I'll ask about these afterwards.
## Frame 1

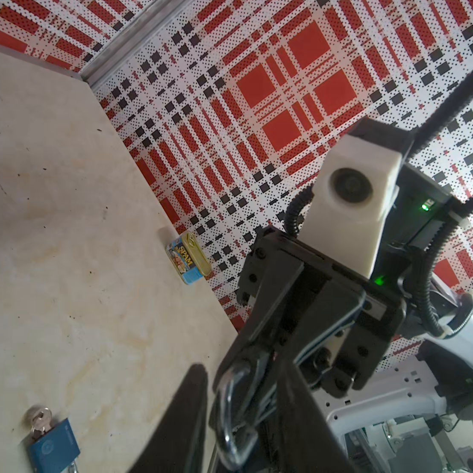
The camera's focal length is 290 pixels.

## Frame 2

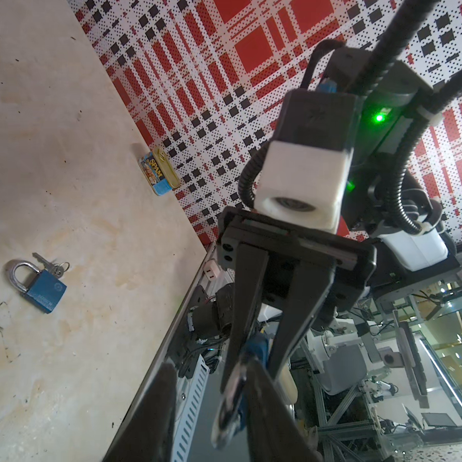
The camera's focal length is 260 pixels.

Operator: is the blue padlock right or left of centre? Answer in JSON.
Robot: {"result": "left"}
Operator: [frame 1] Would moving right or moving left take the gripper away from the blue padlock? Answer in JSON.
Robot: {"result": "right"}
